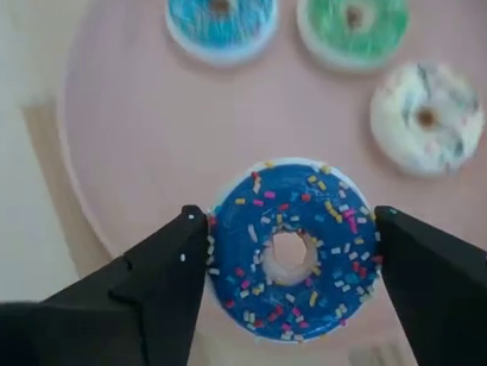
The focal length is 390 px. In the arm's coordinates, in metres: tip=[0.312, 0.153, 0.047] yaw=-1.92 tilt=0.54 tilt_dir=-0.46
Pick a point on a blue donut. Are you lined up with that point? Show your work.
Blue donut: pixel (298, 199)
Going straight down, the gripper lands at: (291, 221)
Gap right in the picture ~ 0.000 m
Gap up in the picture ~ 0.005 m
Picture right, in the arm's axes = (cos(yaw), sin(yaw)) = (cos(-1.92), sin(-1.92)) = (-0.342, -0.940)
Picture up, in the arm's axes = (-sin(yaw), cos(yaw)) = (0.940, -0.342)
Move = gap right * picture right + gap up * picture up = 0.000 * (-0.342, -0.940) + 0.005 * (0.940, -0.342) = (0.005, -0.002) m
New position = tip + move = (0.312, 0.153) + (0.005, -0.002) = (0.317, 0.151) m
Length of the move = sqrt(0.005**2 + (-0.002)**2) = 0.005 m
Lined up (within 0.02 m)? 0.005 < 0.02, so yes
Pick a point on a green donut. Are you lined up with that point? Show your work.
Green donut: pixel (356, 13)
Going straight down, the gripper lands at: (291, 221)
Gap right in the picture ~ 0.038 m
Gap up in the picture ~ 0.089 m
Picture right, in the arm's axes = (cos(yaw), sin(yaw)) = (cos(-1.92), sin(-1.92)) = (-0.342, -0.940)
Picture up, in the arm's axes = (-sin(yaw), cos(yaw)) = (0.940, -0.342)
Move = gap right * picture right + gap up * picture up = 0.038 * (-0.342, -0.940) + 0.089 * (0.940, -0.342) = (0.071, -0.066) m
New position = tip + move = (0.312, 0.153) + (0.071, -0.066) = (0.383, 0.087) m
Length of the move = sqrt(0.071**2 + (-0.066)**2) = 0.097 m
Lined up (within 0.02 m)? 0.097 >= 0.02, so no
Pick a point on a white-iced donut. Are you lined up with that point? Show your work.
White-iced donut: pixel (428, 115)
Going straight down, the gripper lands at: (291, 221)
Gap right in the picture ~ 0.065 m
Gap up in the picture ~ 0.044 m
Picture right, in the arm's axes = (cos(yaw), sin(yaw)) = (cos(-1.92), sin(-1.92)) = (-0.342, -0.940)
Picture up, in the arm's axes = (-sin(yaw), cos(yaw)) = (0.940, -0.342)
Move = gap right * picture right + gap up * picture up = 0.065 * (-0.342, -0.940) + 0.044 * (0.940, -0.342) = (0.019, -0.076) m
New position = tip + move = (0.312, 0.153) + (0.019, -0.076) = (0.331, 0.077) m
Length of the move = sqrt(0.019**2 + (-0.076)**2) = 0.078 m
Lined up (within 0.02 m)? 0.078 >= 0.02, so no
